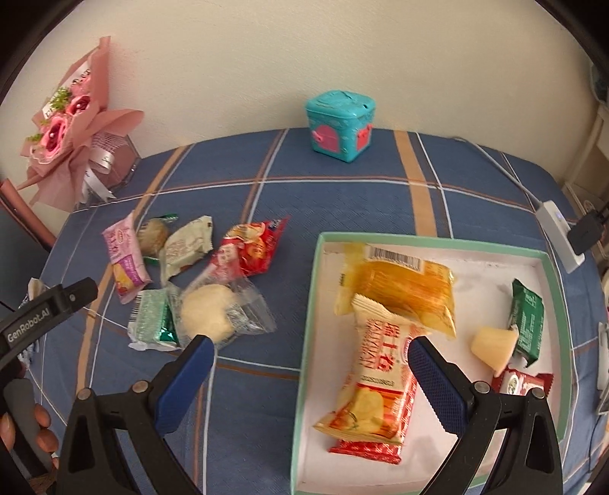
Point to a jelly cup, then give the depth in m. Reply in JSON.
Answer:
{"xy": [493, 345], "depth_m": 0.141}

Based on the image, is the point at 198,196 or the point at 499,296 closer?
the point at 499,296

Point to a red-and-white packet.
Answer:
(520,383)

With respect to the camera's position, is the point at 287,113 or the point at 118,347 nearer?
the point at 118,347

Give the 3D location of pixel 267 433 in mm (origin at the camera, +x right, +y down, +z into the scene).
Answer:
(-34, 138, 160)

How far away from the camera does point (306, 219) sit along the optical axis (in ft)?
0.834

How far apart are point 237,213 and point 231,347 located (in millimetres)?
159

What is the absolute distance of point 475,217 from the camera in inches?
9.24

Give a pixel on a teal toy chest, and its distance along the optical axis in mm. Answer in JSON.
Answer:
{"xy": [341, 128], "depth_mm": 253}

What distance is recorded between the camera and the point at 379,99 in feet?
0.983

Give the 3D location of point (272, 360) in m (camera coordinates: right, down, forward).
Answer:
(-0.031, 0.080, 0.190)

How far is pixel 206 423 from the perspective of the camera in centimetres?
16.4

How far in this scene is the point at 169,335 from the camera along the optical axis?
19.3cm

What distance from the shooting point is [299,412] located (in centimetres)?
14.5

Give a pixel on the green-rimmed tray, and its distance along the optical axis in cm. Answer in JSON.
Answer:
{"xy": [308, 343], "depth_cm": 17.1}

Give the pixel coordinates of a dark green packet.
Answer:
(527, 320)

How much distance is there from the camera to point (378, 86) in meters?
0.279

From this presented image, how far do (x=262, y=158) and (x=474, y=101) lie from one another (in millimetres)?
386

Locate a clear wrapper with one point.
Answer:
(212, 312)

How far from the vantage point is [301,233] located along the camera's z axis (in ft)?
0.809

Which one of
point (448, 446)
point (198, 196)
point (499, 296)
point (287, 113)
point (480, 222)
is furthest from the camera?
point (287, 113)

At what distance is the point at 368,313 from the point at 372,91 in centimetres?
35.0

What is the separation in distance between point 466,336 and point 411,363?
0.127 m
